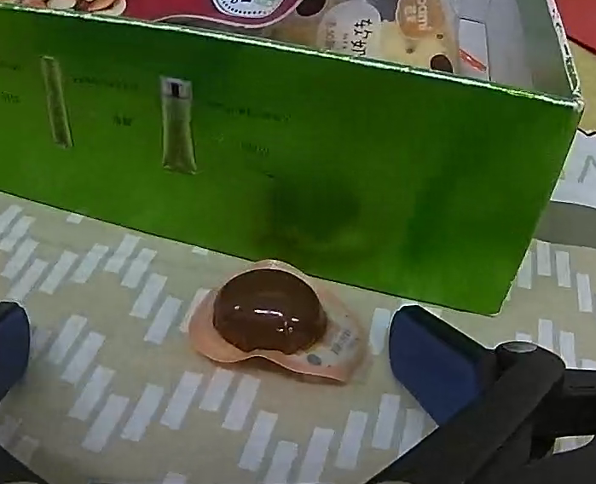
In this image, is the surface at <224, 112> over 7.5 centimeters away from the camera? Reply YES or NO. YES.
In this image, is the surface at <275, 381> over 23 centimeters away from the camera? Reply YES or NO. NO.
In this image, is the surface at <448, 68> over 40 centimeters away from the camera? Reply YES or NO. NO.
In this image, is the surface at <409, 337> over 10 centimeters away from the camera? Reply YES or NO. YES.
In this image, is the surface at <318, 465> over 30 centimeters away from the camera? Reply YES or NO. NO.
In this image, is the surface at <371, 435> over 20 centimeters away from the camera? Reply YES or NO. NO.
